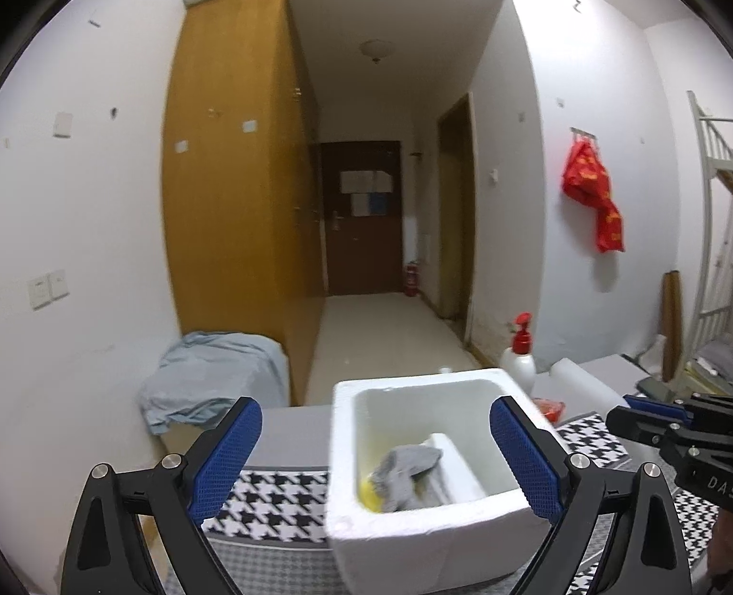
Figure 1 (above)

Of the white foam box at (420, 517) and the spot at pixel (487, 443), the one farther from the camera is the spot at pixel (487, 443).
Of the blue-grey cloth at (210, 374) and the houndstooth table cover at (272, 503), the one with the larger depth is the blue-grey cloth.
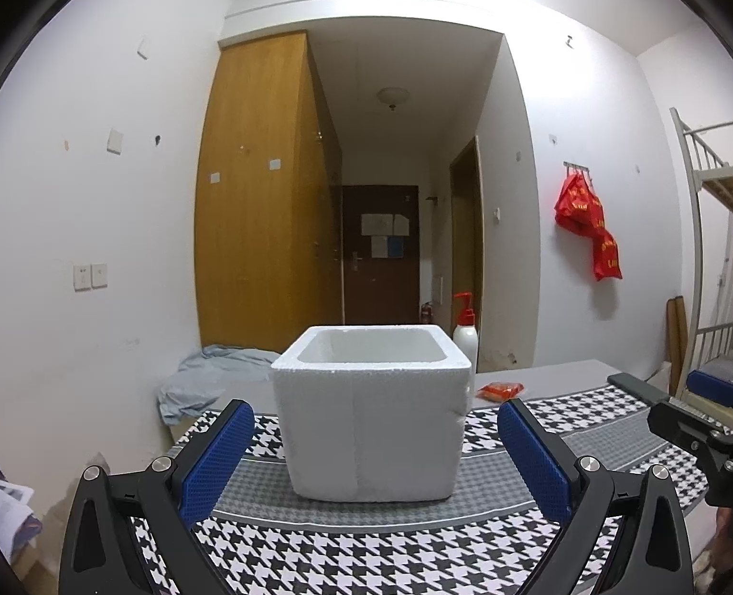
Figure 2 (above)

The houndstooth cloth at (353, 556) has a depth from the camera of 186mm.
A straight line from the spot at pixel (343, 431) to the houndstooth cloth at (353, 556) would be 124mm long.
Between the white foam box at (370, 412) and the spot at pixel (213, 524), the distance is 212mm.
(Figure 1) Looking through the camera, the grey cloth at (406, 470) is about 196mm away.
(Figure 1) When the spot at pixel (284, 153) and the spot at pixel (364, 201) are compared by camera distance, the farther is the spot at pixel (364, 201).
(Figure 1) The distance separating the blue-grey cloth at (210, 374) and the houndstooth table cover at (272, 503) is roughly 897mm.
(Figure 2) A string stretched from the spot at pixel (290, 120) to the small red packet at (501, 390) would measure 1570mm.
